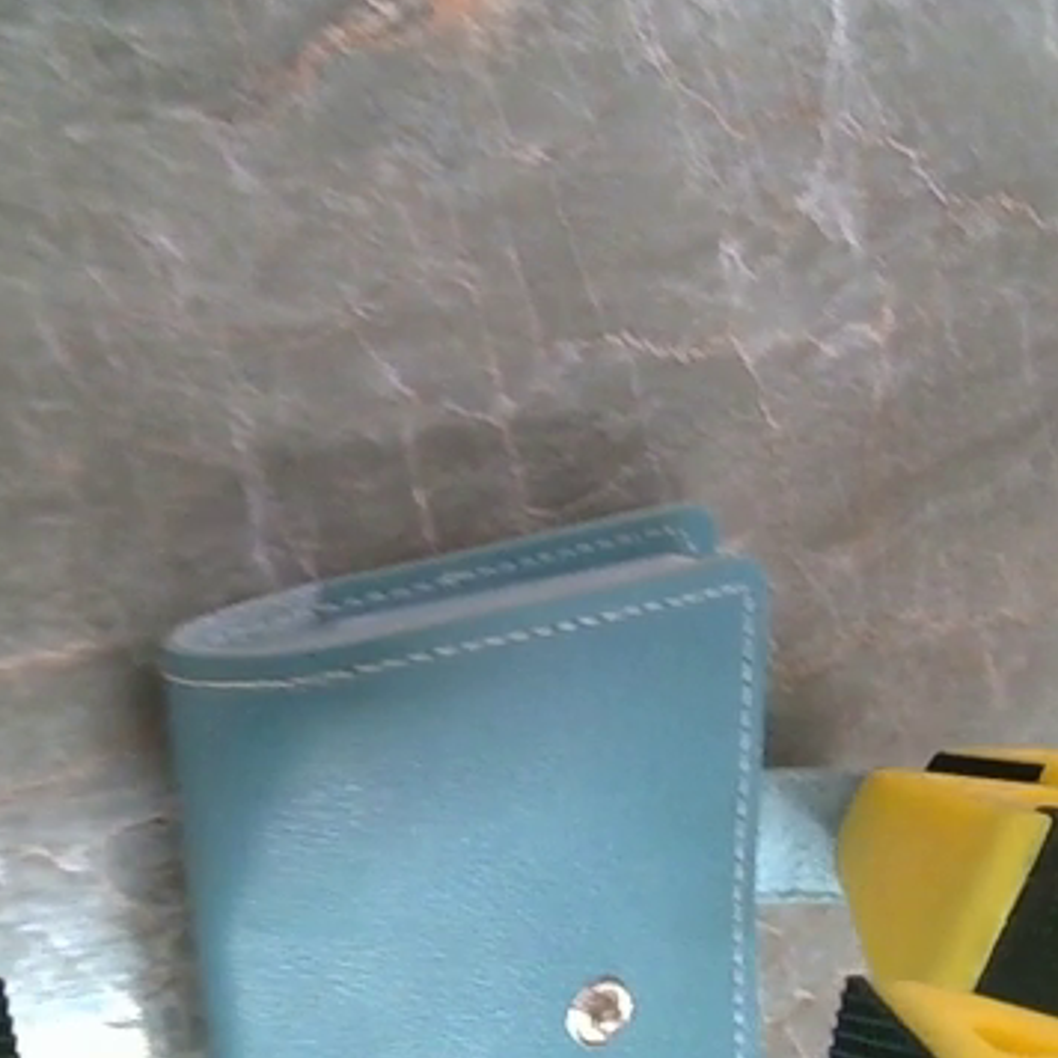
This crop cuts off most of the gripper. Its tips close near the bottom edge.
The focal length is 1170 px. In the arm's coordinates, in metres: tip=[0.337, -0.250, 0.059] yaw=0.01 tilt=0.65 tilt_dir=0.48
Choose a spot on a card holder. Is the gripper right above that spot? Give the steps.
Card holder: at (482, 928)
Going straight down, the gripper lands at: (258, 907)
Error right in the picture ≈ 0.025 m
Error up in the picture ≈ -0.007 m
Picture right, in the arm's axes = (cos(yaw), sin(yaw)) = (cos(0.01), sin(0.01)) = (1.000, 0.010)
Picture up, in the arm's axes = (-sin(yaw), cos(yaw)) = (-0.010, 1.000)
Move = error right · picture right + error up · picture up = 0.025 · (1.000, 0.010) + (-0.007) · (-0.010, 1.000) = (0.025, -0.007) m
Goal = tip + move = (0.337, -0.250) + (0.025, -0.007) = (0.362, -0.257) m
Length of the move = √(0.025² + (-0.007)²) = 0.026 m
Lined up (within 0.02 m)? 0.026 ≥ 0.02, so no
